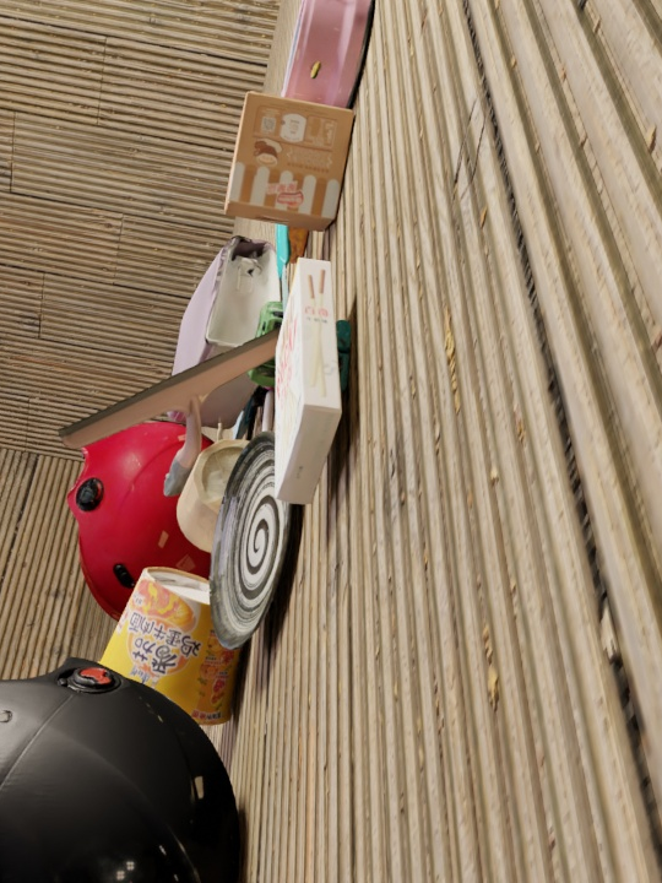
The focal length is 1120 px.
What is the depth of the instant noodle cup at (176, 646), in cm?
105.6
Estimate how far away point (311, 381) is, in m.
0.734
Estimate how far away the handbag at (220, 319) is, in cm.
124.2
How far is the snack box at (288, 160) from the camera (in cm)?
97.6
